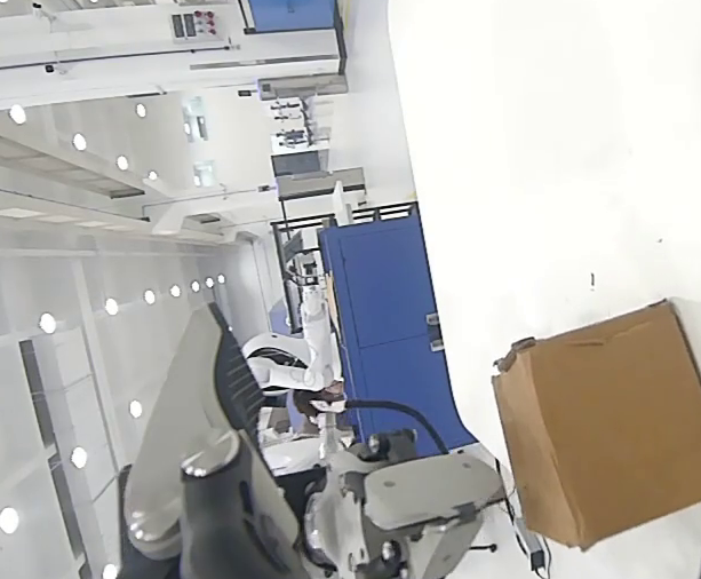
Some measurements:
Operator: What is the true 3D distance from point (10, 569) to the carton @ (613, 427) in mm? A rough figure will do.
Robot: 5309 millimetres.
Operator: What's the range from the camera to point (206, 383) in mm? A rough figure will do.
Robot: 105 millimetres.
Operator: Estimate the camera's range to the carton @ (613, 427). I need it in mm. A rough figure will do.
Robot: 220 millimetres.
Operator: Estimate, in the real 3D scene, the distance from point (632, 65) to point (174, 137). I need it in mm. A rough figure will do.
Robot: 7179 millimetres.
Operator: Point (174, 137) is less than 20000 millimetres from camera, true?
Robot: Yes.
